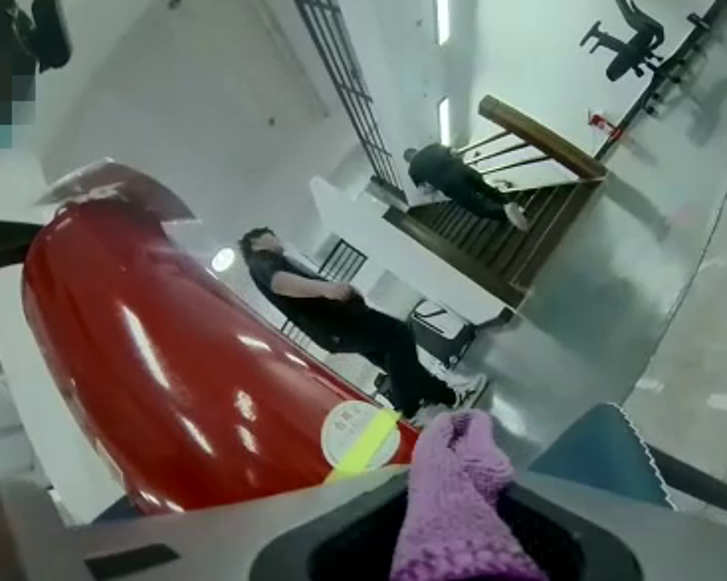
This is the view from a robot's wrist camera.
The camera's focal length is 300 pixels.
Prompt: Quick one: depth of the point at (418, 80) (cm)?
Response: about 330.8 centimetres

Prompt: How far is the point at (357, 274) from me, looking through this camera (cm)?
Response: about 647.8 centimetres

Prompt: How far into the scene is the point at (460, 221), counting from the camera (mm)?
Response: about 3674 millimetres

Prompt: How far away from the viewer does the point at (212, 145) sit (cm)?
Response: about 536.6 centimetres

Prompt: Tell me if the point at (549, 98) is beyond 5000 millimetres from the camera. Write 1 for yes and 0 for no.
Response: 0

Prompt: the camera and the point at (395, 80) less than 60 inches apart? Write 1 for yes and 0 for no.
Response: 0

